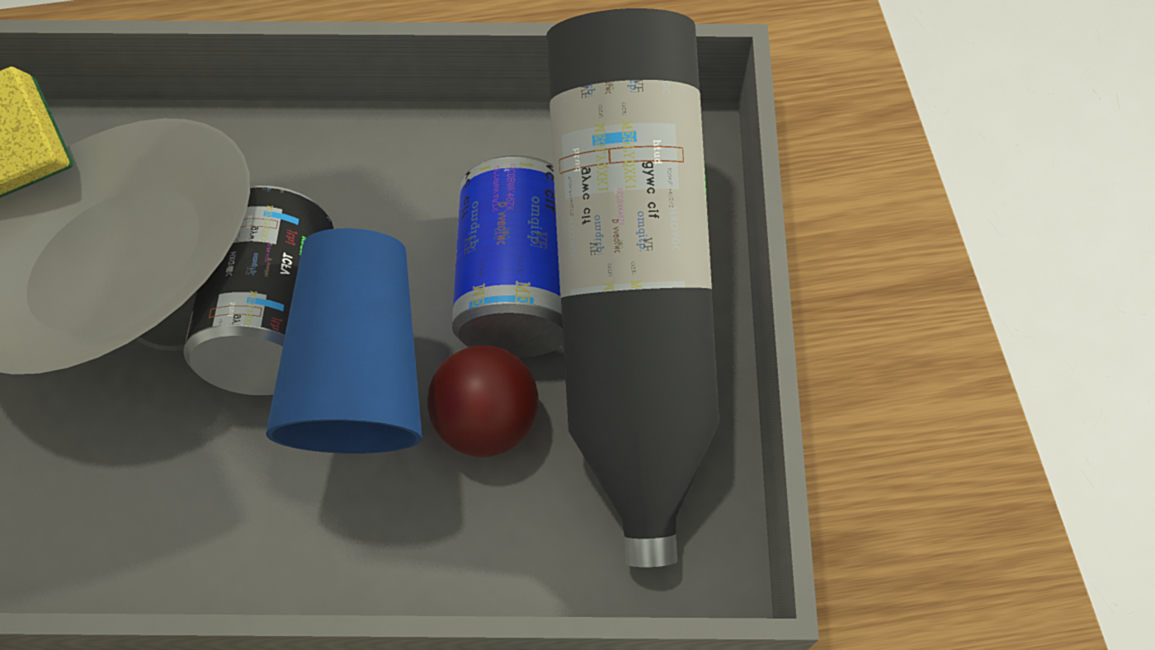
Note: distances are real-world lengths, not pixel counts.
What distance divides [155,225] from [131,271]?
37 millimetres

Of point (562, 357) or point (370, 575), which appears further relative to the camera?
point (562, 357)

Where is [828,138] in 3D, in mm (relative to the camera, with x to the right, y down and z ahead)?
(179, -133, 797)

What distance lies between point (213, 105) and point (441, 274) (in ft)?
0.720

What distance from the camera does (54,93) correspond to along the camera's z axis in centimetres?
80.2

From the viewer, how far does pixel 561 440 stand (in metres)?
0.697

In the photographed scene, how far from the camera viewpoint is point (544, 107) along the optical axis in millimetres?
805

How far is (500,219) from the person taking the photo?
68.0cm

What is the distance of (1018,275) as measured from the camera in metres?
1.560

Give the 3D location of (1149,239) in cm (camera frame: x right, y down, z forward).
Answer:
(80.8, -12.1, 158.4)

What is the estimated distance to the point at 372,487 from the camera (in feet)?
2.243

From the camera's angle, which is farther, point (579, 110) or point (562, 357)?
point (562, 357)

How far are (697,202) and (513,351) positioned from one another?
6.18 inches

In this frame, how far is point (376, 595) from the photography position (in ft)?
2.152

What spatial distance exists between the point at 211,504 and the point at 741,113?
1.443 ft

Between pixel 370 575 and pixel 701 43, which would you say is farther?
pixel 701 43

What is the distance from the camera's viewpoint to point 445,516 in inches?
26.62
